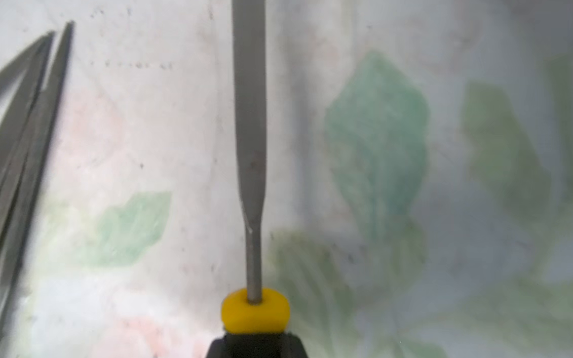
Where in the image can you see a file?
[246,53]

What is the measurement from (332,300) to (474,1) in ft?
0.307

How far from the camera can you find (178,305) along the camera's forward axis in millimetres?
113

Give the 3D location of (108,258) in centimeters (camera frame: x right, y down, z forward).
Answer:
(-5.8, 2.4, 10.6)

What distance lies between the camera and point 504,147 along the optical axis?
111 mm

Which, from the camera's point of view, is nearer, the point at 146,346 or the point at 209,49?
the point at 209,49

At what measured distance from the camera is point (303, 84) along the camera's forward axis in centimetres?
9.9

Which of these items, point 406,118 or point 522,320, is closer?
point 406,118

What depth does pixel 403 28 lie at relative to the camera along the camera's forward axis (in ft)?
0.323

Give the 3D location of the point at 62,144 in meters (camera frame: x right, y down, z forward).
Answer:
(-0.068, -0.010, 0.095)

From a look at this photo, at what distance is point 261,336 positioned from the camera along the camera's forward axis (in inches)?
3.42

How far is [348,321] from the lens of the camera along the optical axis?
122 millimetres

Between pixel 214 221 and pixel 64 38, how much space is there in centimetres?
6.6

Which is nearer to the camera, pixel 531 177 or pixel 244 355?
pixel 244 355

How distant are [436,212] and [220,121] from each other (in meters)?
0.072

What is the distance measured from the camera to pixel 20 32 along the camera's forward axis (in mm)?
85

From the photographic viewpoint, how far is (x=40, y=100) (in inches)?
3.54

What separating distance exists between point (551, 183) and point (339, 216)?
2.58 inches
